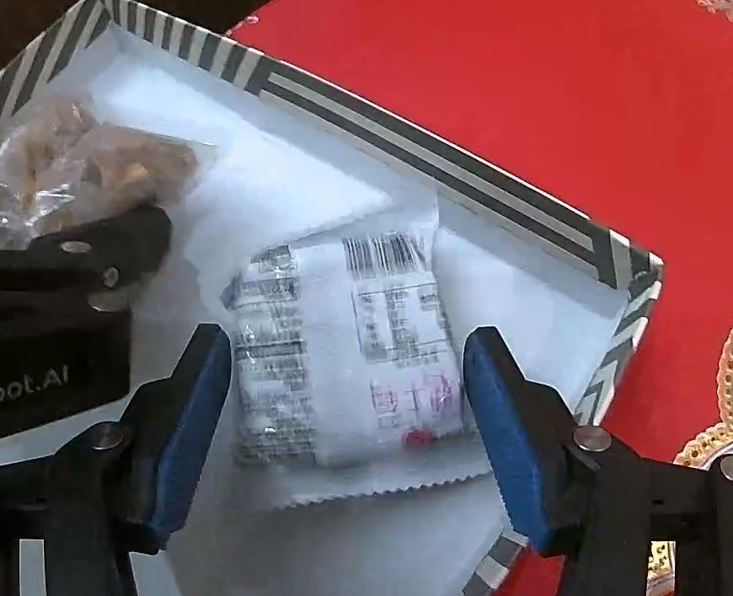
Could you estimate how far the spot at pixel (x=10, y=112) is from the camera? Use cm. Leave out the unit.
16
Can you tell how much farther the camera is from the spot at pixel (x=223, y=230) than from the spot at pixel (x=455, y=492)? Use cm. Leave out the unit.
3
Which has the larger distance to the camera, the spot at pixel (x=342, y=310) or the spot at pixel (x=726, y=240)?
spot at pixel (x=726, y=240)
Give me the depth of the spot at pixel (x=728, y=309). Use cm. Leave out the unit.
14
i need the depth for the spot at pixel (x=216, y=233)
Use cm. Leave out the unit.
15
